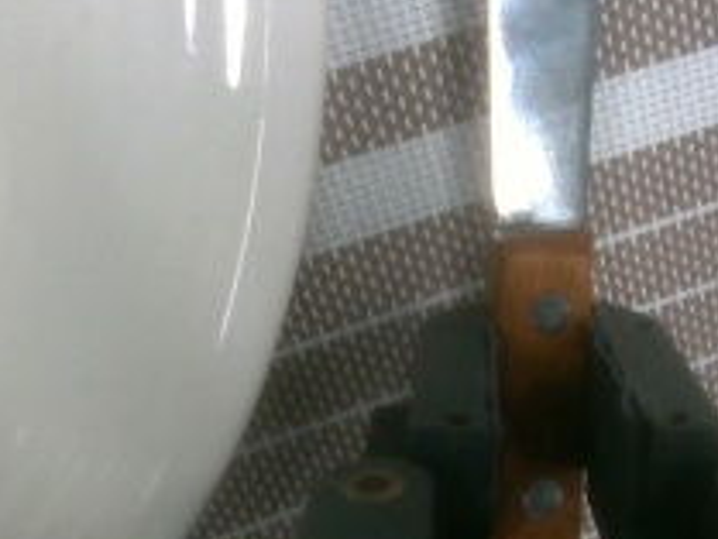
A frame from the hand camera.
depth to the spot at pixel column 70, row 269 - 0.081 meters.
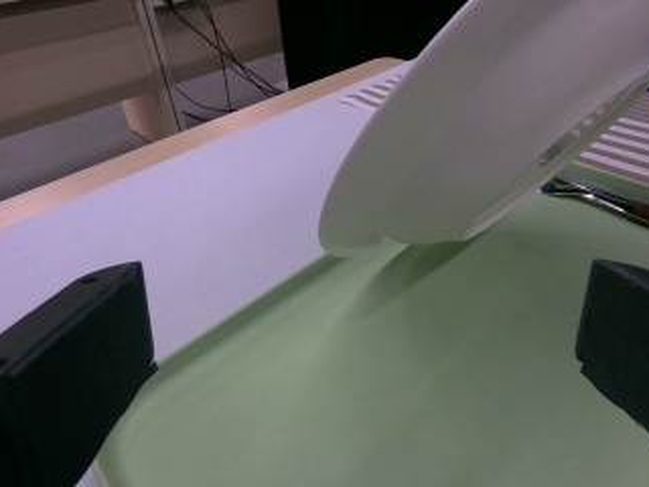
depth to the spot at pixel column 574, row 163 - 0.357 meters.
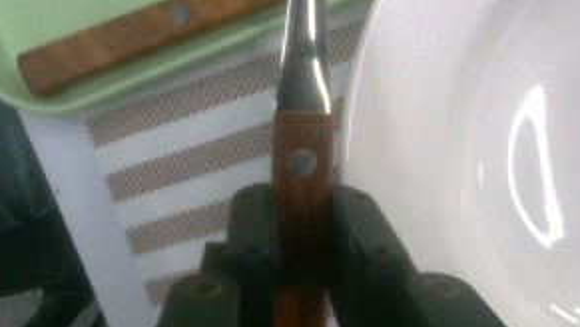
depth to the spot at pixel column 224, row 90 - 0.157 meters.
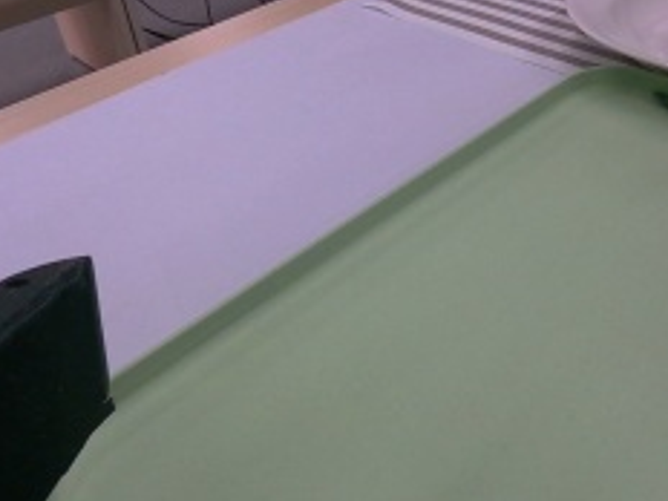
depth to the spot at pixel column 326, row 410 - 0.230 meters.
